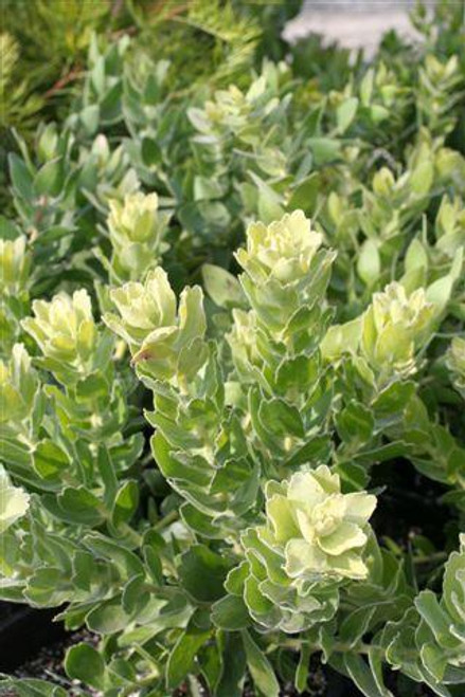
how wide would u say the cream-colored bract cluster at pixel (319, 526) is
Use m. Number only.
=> 0.058
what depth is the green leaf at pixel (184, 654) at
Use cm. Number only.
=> 97.7
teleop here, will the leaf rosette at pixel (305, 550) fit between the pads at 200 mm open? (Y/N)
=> Y
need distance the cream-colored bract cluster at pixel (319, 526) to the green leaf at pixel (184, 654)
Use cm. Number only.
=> 19.3
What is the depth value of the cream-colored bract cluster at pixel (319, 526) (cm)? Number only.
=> 82.2
